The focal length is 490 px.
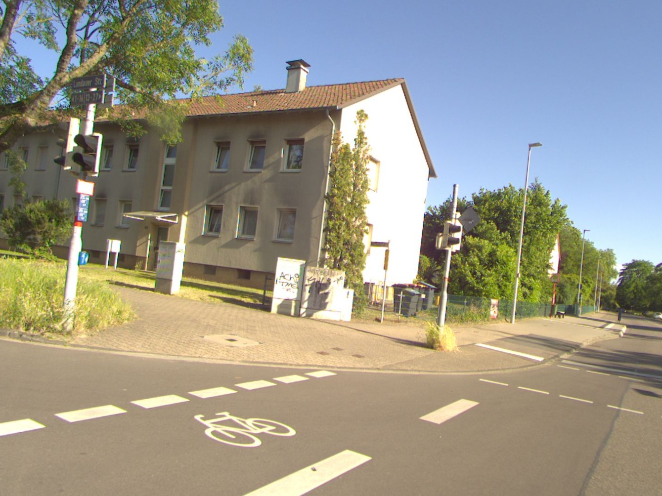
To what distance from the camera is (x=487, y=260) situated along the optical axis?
25437 millimetres

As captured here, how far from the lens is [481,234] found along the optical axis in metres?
26.5

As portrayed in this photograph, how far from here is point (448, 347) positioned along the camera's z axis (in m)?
10.7

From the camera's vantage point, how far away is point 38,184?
30018 millimetres

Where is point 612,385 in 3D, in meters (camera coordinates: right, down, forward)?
(5.55, 2.61, 9.04)

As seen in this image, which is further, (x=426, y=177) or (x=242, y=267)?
(x=426, y=177)

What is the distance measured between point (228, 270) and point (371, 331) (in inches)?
427

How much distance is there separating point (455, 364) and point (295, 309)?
5334 mm

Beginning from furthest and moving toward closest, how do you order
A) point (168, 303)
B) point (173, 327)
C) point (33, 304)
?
point (168, 303), point (173, 327), point (33, 304)

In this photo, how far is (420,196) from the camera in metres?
26.0

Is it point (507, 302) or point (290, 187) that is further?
point (507, 302)

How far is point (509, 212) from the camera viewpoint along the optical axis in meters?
27.5

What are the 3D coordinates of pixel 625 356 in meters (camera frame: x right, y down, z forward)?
(9.87, 3.49, 15.33)

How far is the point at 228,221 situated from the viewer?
856 inches

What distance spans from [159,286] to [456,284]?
608 inches

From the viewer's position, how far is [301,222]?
19.6 meters

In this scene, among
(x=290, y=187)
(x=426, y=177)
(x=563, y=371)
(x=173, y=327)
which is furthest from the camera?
(x=426, y=177)

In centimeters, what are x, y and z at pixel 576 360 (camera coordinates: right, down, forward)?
(671, 297, 1264)

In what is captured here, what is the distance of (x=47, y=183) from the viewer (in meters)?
29.5

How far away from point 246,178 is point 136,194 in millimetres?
7129

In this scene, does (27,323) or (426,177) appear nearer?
(27,323)

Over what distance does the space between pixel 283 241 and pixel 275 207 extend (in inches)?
58.4

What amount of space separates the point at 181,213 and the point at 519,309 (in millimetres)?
17929
